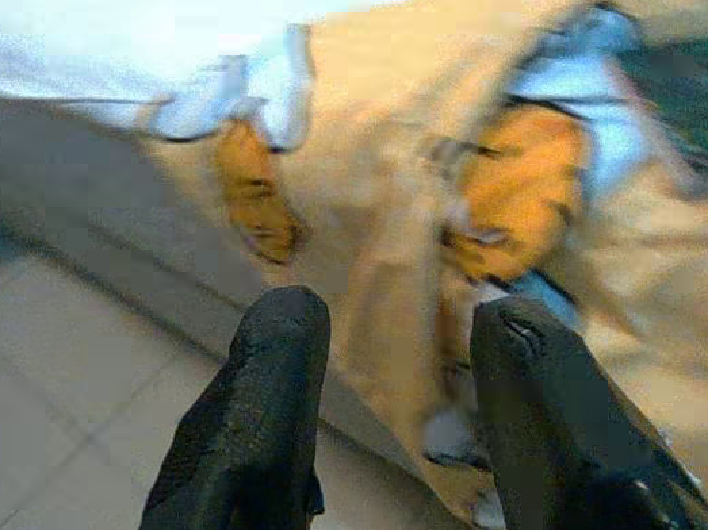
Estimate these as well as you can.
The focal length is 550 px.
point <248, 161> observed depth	19.3 inches.
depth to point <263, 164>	18.9 inches.
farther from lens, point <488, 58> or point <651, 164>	Point <488, 58>.
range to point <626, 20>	15.3 inches.
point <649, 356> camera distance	13.0 inches.
